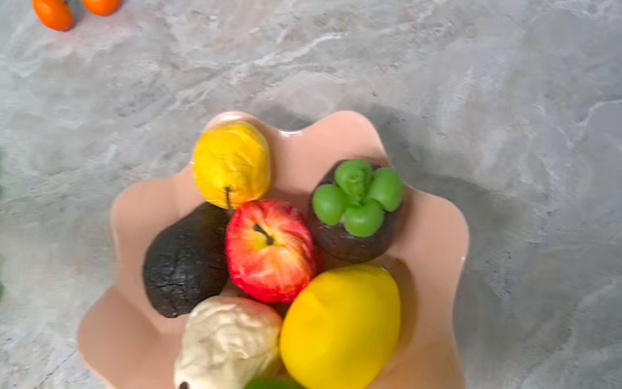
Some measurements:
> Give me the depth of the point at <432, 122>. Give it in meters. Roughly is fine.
0.35
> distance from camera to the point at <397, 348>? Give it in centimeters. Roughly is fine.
25
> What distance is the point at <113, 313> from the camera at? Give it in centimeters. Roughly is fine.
27
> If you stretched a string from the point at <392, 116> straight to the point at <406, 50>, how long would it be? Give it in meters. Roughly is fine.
0.07
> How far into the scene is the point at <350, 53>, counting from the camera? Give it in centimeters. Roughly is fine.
39
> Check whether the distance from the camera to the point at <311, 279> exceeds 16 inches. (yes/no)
no
